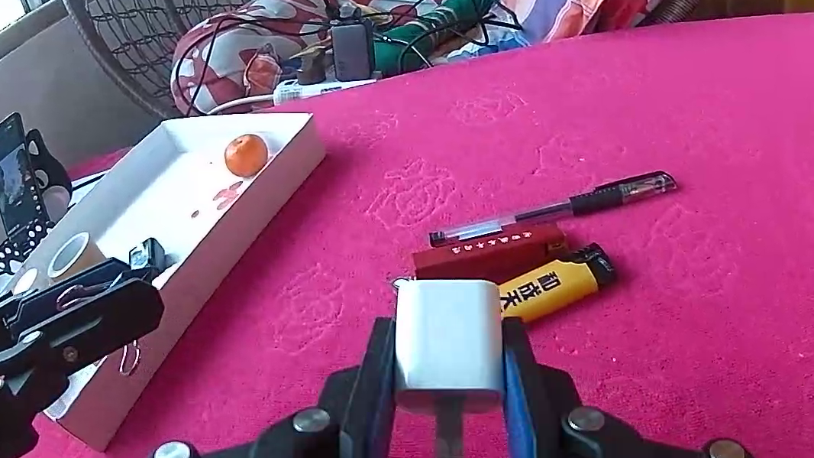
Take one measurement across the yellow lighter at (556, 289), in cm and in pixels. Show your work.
True size: about 2.2 cm
Edge pixels: (545, 264), (565, 306)
Size in pixels = sqrt((565 - 545)^2 + (306 - 264)^2) = 47 px
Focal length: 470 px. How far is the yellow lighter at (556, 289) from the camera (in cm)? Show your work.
Distance from the camera = focal length * true size / size in pixels = 470 * 2.2 / 47 = 22.0 cm
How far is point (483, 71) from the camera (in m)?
0.431
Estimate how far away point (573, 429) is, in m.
0.075
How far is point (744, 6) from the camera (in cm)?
61.9
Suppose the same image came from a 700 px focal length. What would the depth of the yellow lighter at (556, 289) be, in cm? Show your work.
Distance from the camera = focal length * true size / size in pixels = 700 * 2.2 / 47 = 32.8 cm
